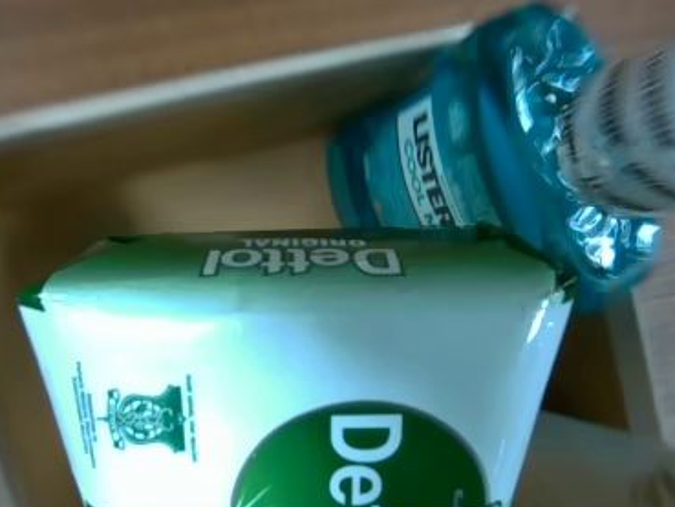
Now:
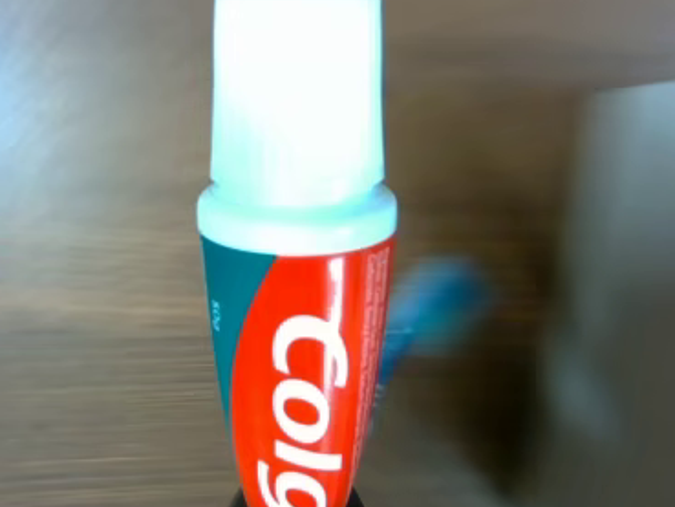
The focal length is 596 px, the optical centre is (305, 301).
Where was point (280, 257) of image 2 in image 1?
moved
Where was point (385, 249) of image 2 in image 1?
moved
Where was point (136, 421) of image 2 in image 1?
out of view
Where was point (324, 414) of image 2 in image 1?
moved
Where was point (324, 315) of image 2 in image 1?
moved
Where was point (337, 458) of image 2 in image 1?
moved
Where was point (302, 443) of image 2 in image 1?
moved
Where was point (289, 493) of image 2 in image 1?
moved
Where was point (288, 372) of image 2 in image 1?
moved
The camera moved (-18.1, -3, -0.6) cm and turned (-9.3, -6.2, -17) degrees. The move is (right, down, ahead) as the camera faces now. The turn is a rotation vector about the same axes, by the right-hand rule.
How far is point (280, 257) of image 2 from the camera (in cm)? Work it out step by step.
Same point in image 1: it moved, so can't triangulate
Depth ≈ 6.0 cm
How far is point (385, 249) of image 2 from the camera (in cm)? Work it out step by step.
Same point in image 1: it moved, so can't triangulate
Depth ≈ 6.3 cm
